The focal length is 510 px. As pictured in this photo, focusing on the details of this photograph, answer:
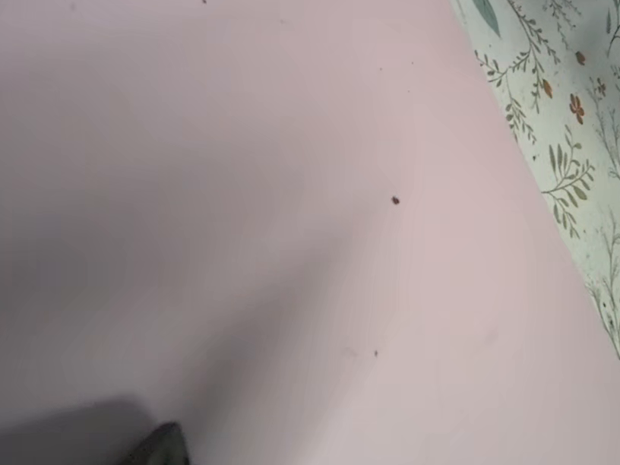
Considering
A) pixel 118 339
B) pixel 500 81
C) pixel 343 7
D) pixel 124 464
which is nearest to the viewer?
pixel 124 464

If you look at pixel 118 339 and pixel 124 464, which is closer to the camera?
pixel 124 464

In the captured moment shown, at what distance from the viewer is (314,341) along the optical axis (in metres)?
0.149

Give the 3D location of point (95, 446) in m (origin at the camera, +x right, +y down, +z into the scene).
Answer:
(-0.040, 0.038, 0.120)

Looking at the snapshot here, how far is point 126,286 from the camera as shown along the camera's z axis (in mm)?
126

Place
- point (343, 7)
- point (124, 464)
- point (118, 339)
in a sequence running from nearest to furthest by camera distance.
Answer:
point (124, 464) → point (118, 339) → point (343, 7)

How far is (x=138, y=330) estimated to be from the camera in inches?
4.97

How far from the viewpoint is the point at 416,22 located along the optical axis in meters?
0.199

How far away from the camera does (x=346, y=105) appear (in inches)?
6.70

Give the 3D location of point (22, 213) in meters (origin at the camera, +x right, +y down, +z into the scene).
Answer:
(-0.055, -0.005, 0.118)

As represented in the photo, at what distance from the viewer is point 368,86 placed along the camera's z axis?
6.97 inches

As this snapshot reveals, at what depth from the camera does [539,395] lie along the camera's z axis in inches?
8.00

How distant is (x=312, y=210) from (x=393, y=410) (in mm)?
61

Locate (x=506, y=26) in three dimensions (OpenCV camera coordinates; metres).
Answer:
(0.100, -0.099, 0.239)

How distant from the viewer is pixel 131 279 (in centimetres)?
12.7

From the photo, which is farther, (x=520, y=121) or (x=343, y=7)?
(x=520, y=121)

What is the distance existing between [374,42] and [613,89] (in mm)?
216

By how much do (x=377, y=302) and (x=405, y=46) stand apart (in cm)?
9.4

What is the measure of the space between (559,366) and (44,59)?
211 mm

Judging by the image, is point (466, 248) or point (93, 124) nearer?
point (93, 124)

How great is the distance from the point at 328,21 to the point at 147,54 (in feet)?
0.208

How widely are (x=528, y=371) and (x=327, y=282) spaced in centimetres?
10.3

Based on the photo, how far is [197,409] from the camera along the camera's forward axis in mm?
131
